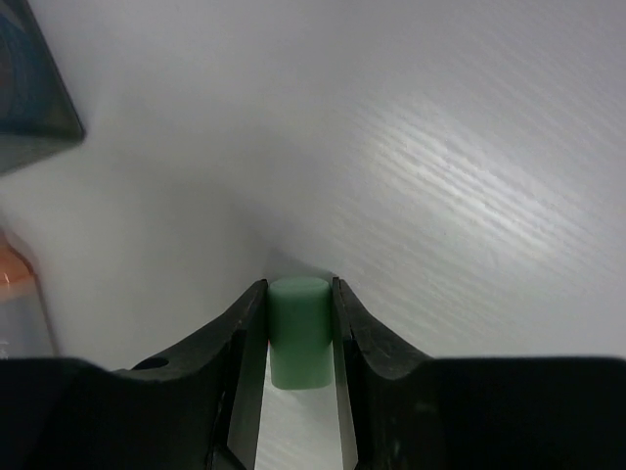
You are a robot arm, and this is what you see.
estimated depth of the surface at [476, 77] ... 5.3 inches
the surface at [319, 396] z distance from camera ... 6.2 inches
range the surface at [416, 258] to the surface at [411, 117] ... 2.0 inches
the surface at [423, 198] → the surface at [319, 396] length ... 3.5 inches
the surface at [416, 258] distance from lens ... 5.8 inches
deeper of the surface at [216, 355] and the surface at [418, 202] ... The surface at [418, 202]
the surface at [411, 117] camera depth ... 5.4 inches
